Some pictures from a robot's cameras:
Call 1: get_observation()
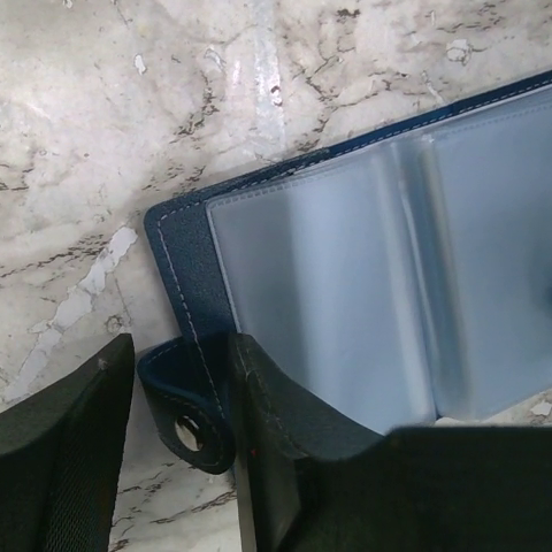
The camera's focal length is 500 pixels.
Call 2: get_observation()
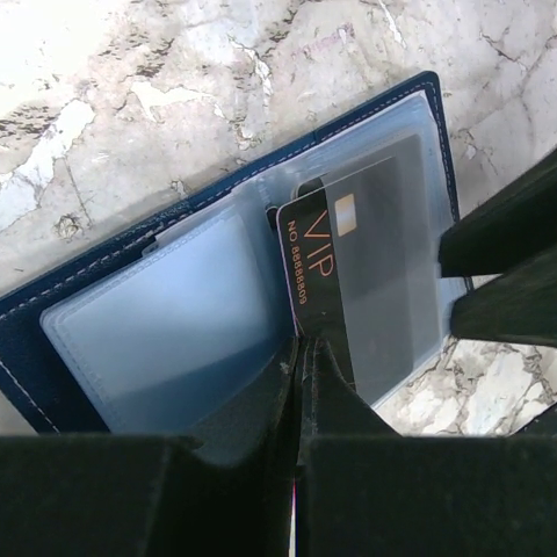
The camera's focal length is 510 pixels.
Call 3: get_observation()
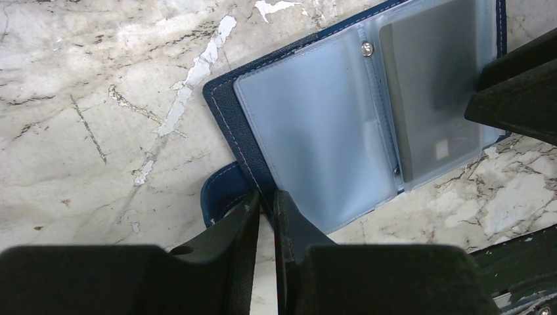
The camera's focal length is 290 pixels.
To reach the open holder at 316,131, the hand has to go right.
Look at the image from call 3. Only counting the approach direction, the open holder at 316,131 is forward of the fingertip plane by 0.8 inches.
